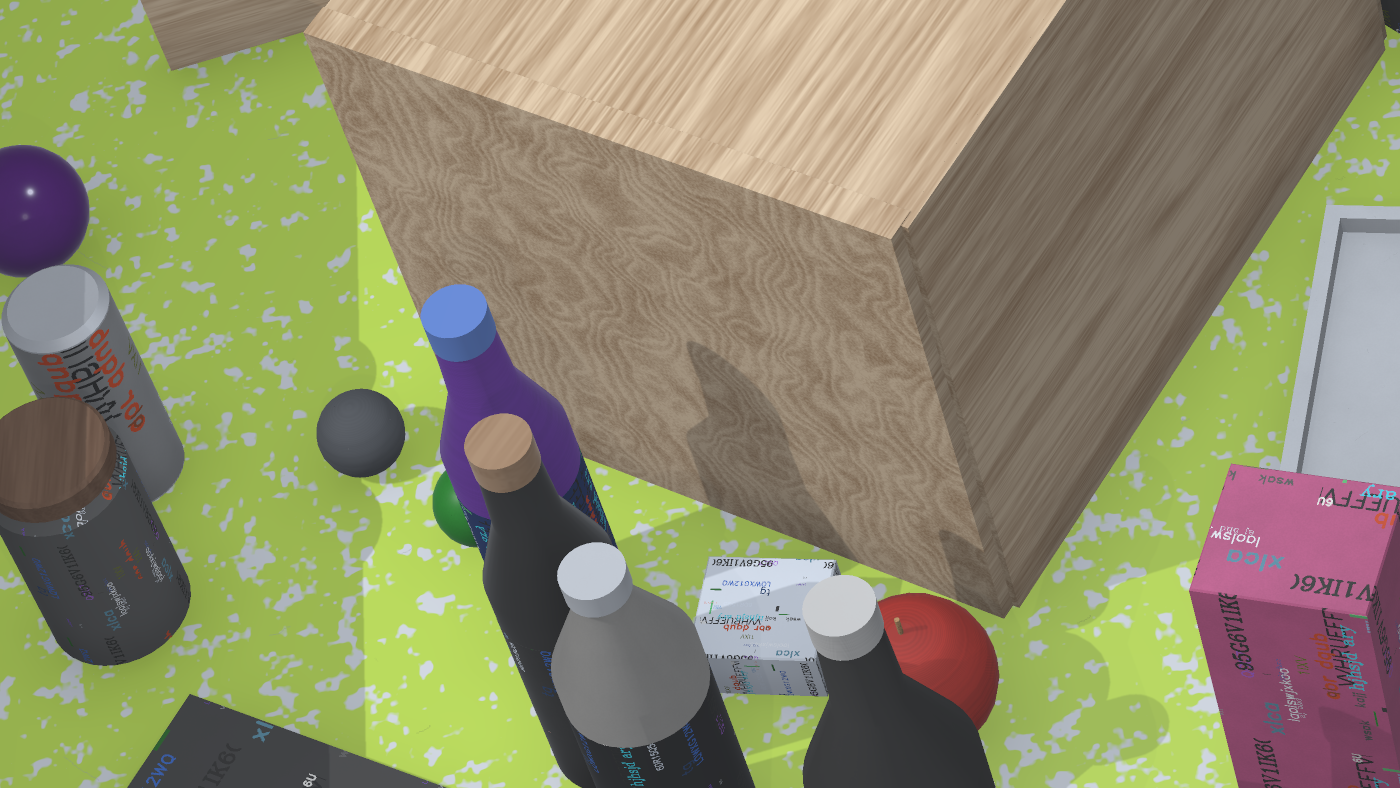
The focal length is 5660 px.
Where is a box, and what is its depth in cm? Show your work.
Location: (761, 624)
Opposite edges: (764, 694), (768, 558)
Size in the image = √((768 − 764)² + (694 − 558)²) = 136 px
Physical size ≈ 6.3 cm
Depth = focal length × physical size / size in the image = 5660 × 6.3 / 136 = 262.2 cm
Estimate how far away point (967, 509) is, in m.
2.542
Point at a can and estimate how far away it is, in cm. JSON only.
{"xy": [92, 364], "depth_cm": 266.9}
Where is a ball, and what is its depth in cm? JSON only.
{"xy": [39, 210], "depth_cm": 281.6}
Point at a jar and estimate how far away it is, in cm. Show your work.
Location: (87, 534)
Opposite edges: (15, 563), (149, 498)
Size in the image = √((149 − 15)² + (563 − 498)²) = 149 px
Physical size ≈ 6.9 cm
Depth = focal length × physical size / size in the image = 5660 × 6.9 / 149 = 262.1 cm
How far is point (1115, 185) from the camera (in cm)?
255.2
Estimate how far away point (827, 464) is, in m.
2.583
